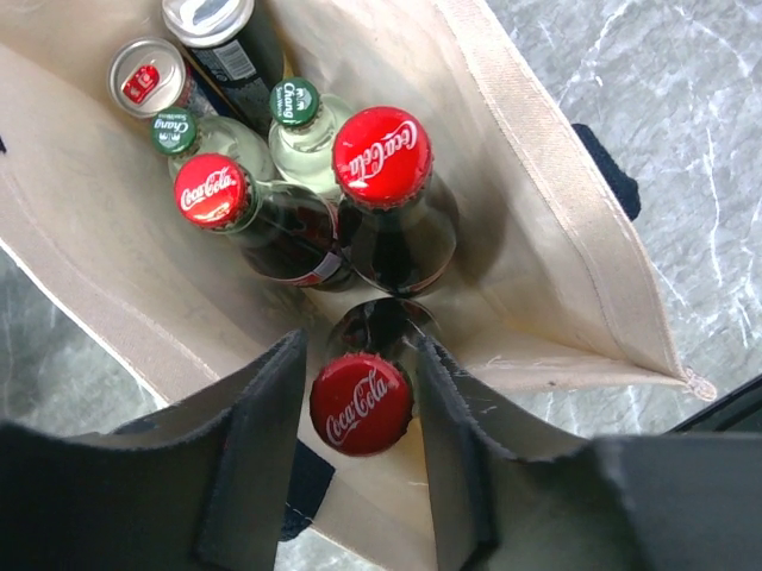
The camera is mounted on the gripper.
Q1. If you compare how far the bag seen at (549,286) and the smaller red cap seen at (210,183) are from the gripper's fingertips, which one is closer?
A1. The smaller red cap.

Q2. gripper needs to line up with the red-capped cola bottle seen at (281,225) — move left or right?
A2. Left.

